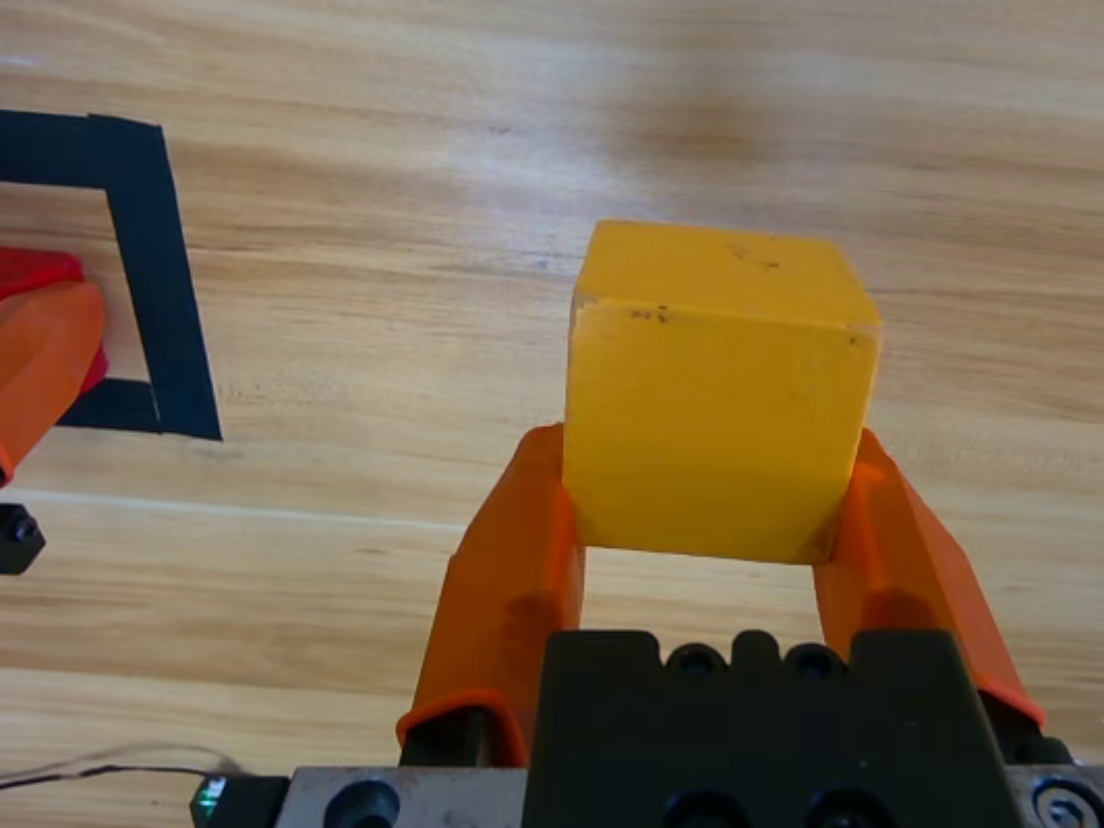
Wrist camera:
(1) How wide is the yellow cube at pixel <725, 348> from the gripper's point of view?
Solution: 1.7 in
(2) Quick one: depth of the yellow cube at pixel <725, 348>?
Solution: 4.4 in
